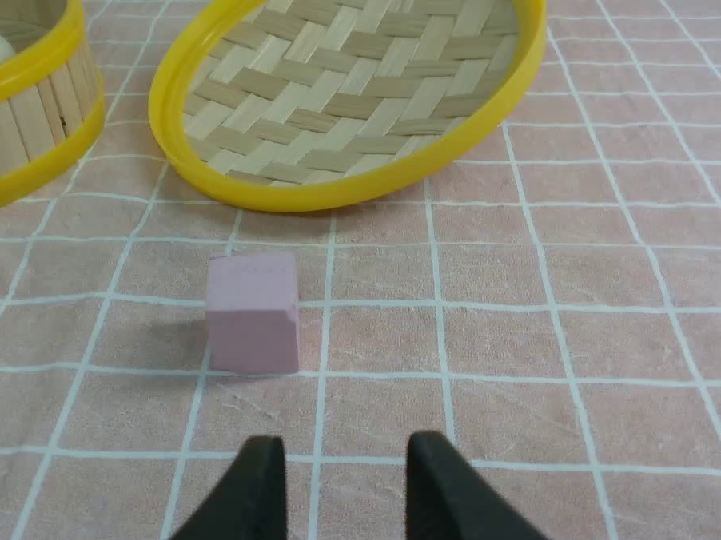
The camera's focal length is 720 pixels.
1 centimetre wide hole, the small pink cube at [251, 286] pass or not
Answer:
nope
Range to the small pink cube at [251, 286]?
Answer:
around 27.4 centimetres
